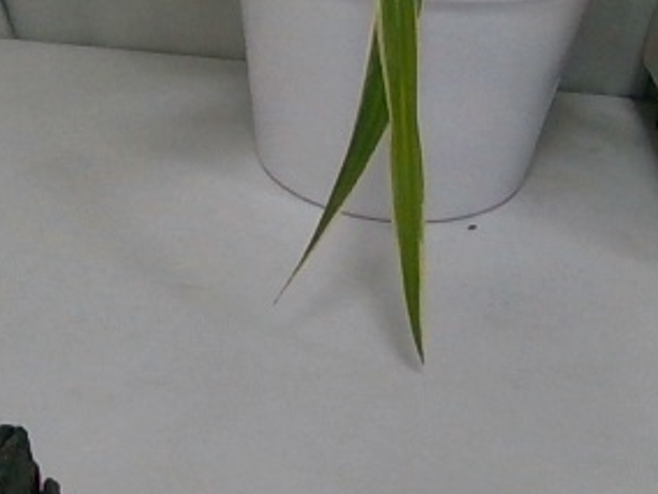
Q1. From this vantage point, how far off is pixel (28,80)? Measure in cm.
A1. 56.4cm

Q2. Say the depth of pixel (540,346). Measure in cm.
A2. 36.2cm

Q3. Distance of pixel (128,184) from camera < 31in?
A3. Yes

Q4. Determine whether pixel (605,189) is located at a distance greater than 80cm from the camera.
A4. No

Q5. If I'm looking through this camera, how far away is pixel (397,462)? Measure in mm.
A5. 302mm

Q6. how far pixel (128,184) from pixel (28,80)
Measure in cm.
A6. 15.3cm

